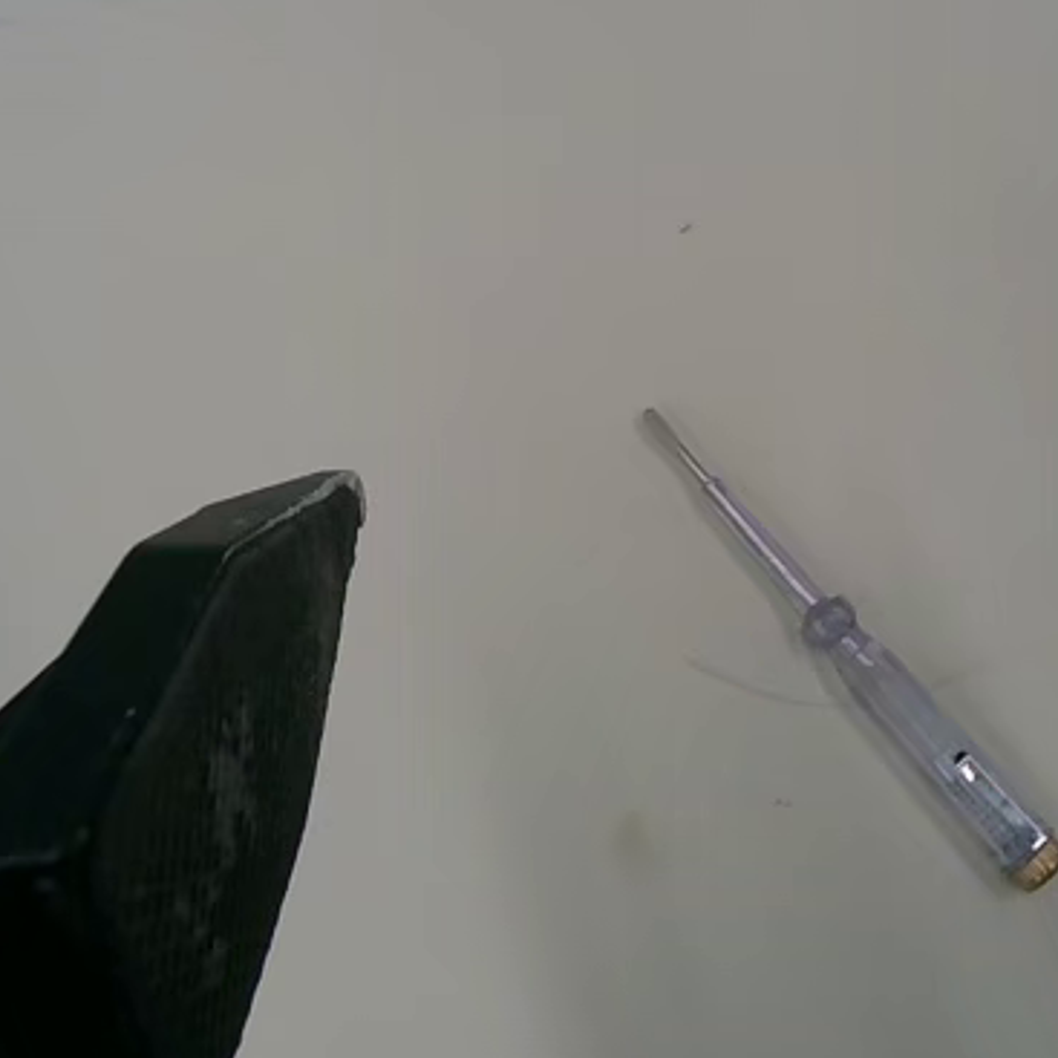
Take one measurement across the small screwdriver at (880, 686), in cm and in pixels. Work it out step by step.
Actual span ≈ 13.5 cm
Opposite edges: (647, 414), (1046, 880)
Apparent span = sqrt((1046 - 647)^2 + (880 - 414)^2) = 613 px
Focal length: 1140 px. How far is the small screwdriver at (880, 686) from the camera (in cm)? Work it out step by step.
Distance from the camera = focal length * actual span / apparent span = 1140 * 13.5 / 613 = 25.1 cm
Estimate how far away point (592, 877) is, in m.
0.232
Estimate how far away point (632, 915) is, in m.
0.229
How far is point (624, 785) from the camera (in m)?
0.242
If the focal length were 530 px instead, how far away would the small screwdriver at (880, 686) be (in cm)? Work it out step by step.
Distance from the camera = focal length * actual span / apparent span = 530 * 13.5 / 613 = 11.7 cm
